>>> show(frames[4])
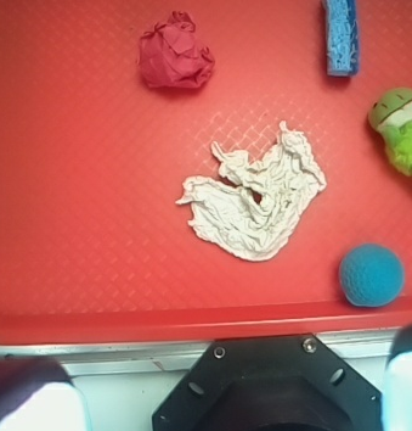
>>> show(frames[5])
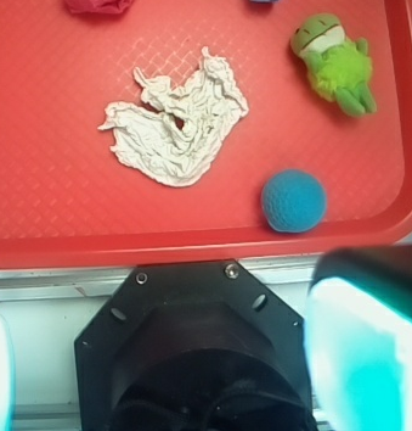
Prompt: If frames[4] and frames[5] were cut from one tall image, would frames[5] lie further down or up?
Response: Down

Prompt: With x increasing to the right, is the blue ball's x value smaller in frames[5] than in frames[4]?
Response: Yes

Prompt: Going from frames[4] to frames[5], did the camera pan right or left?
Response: Right

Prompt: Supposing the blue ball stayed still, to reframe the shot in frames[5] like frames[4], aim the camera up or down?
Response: Up

